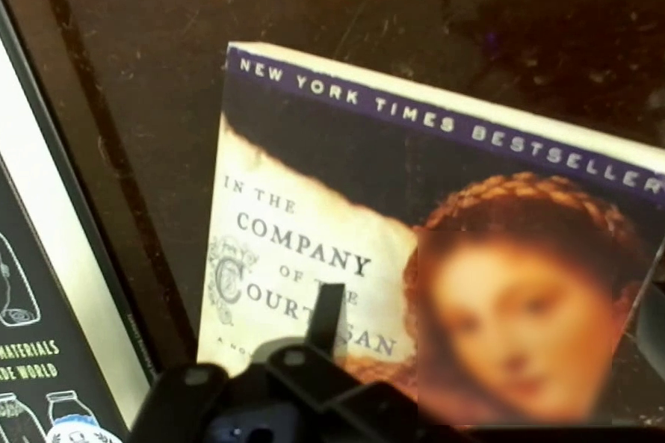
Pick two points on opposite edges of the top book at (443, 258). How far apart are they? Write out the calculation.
Physical span ~ 13.7 cm
Endpoints: (213, 198), (633, 309)
Span in the image = sqrt((633 - 213)**2 + (309 - 198)**2) = 434 px
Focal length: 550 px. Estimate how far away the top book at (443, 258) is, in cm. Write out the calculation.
Depth = focal length * physical span / span in the image = 550 * 13.7 / 434 = 17.4 cm
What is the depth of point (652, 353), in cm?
15.3
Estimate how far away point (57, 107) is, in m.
0.216
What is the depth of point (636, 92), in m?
0.169
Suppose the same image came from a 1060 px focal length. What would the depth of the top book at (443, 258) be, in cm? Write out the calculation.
Depth = focal length * physical span / span in the image = 1060 * 13.7 / 434 = 33.5 cm
